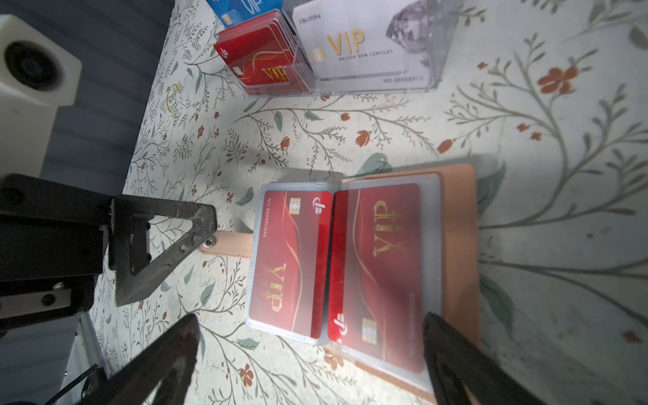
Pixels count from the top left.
The red card seen at [374, 290] lies roughly 4.4 cm from the fingertips.
